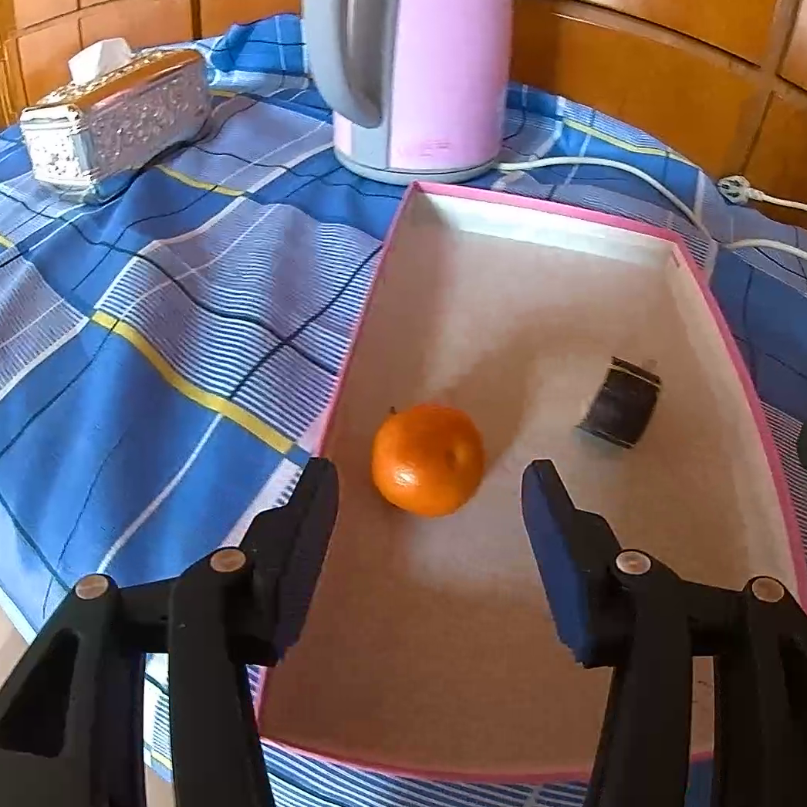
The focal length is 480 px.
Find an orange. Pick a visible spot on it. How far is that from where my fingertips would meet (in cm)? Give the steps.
Where the fingertips would meet: at (426, 468), depth ≈ 13.1 cm
Orange: at (425, 449), depth ≈ 15.2 cm
Ahead = object depth − fingertip depth = 15.2 − 13.1 = 2.1 cm
Right of the fingertips ≈ 0.0 cm
Down from the fingertips ≈ -0.1 cm
Straight-line distance = √(ahead² + right² + down²) = √(2.1² + 0.0² + (-0.1)²) = 2.1 cm
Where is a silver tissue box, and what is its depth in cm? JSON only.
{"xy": [86, 136], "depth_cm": 28.1}
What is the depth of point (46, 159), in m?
0.296
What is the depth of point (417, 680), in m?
0.124
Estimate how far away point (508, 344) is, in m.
0.236
